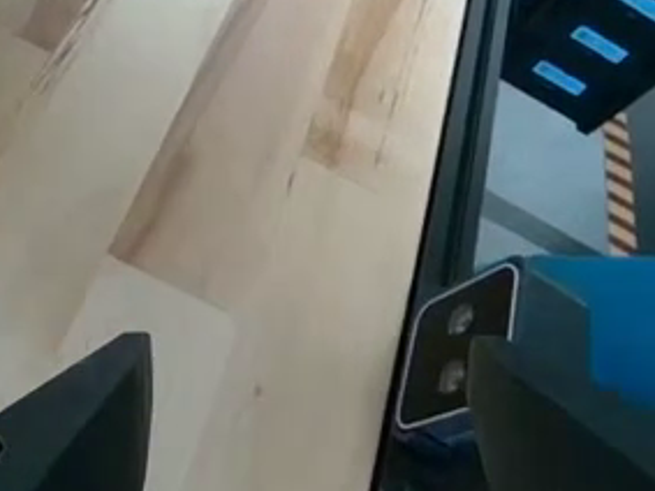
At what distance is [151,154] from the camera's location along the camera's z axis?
0.238 m

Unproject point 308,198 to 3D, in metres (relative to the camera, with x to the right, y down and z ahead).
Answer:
(-0.007, -0.016, 0.261)

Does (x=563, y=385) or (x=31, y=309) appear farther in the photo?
(x=31, y=309)

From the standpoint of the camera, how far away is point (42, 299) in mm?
198

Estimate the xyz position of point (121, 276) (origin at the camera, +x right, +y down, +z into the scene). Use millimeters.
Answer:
(-60, 9, 213)

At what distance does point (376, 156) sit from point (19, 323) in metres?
0.147

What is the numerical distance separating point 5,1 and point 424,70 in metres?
0.170

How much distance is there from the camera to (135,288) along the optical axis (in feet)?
0.702

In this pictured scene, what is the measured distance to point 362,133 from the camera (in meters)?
0.289

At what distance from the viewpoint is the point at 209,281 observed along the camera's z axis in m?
0.227

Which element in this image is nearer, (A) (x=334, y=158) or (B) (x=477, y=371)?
(B) (x=477, y=371)

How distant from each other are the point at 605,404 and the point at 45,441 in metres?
0.058

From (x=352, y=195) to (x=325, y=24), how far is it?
80 millimetres

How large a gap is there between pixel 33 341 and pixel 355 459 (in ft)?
0.325

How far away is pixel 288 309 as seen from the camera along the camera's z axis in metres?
0.236

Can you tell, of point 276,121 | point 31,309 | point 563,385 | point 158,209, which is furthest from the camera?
point 276,121

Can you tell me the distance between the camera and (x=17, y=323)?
0.630ft

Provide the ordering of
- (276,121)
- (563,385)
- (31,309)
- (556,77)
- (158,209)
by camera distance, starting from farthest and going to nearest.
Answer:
(556,77) → (276,121) → (158,209) → (31,309) → (563,385)

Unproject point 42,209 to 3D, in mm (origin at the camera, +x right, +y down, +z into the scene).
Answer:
(-83, -10, 210)

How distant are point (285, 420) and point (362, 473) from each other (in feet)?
0.091

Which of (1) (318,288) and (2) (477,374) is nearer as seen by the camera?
(2) (477,374)

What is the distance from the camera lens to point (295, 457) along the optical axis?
0.215 meters

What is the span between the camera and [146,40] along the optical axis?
25.7cm
